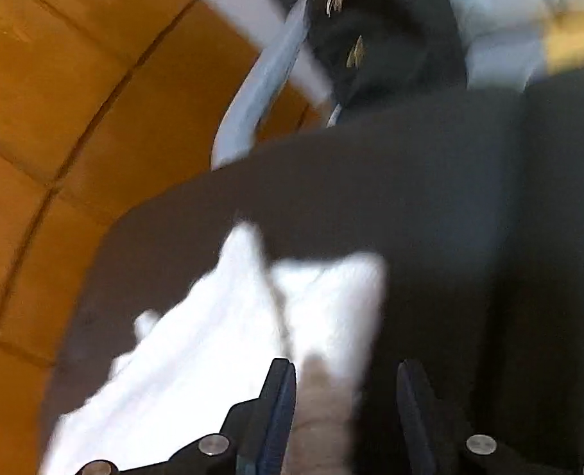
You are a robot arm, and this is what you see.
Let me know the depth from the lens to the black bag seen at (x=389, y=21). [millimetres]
I'd estimate 478 mm.

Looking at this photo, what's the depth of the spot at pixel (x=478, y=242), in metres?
Estimated at 0.153 m.

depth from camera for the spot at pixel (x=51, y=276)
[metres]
0.748 m, roughly.

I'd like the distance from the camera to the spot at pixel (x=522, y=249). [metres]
0.137 m or so.

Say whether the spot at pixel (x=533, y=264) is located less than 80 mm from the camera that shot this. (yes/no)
no

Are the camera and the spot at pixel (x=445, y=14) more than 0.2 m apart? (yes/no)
yes

